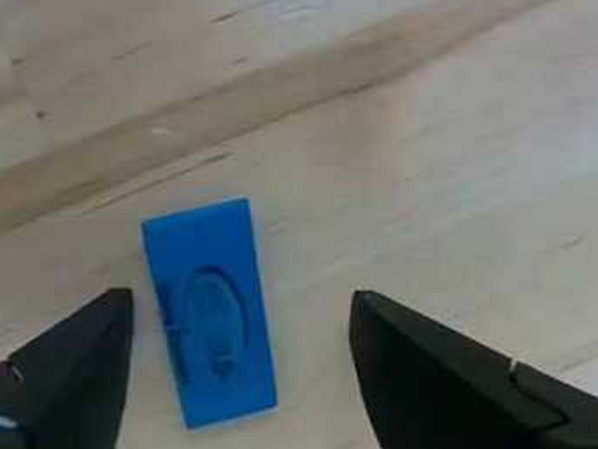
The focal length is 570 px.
Q: Depth of point <411, 111> from the viewer? [centimeters] Roughly is fine. Just the number.
A: 11
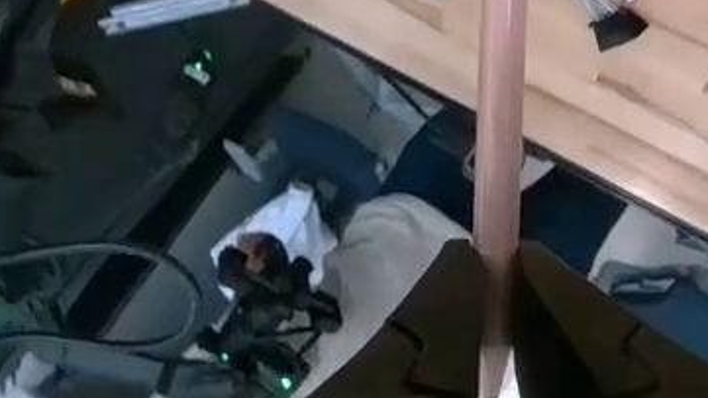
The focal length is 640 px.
Q: Depth of point <350, 95> from the viewer? [centimeters] Roughly is fine. Just the number.
A: 270
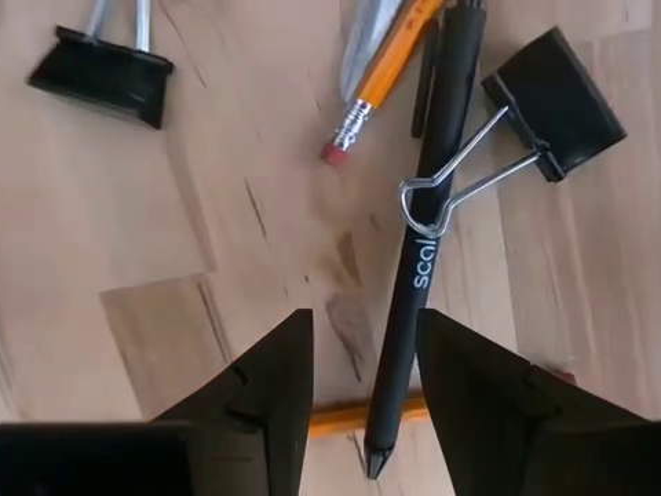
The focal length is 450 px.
Q: Depth of the pen located at <422, 262> from the viewer? [centimeters] Roughly is fine. Just the number.
A: 12
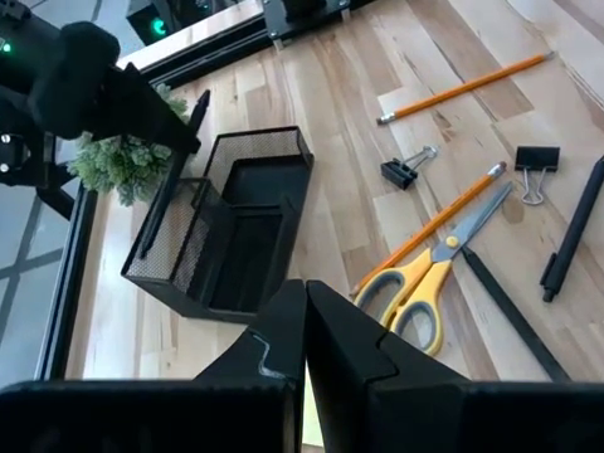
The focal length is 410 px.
Q: Depth of the scissors located at <429, 269> from the viewer? [centimeters] Roughly is fine. Just the number.
A: 35
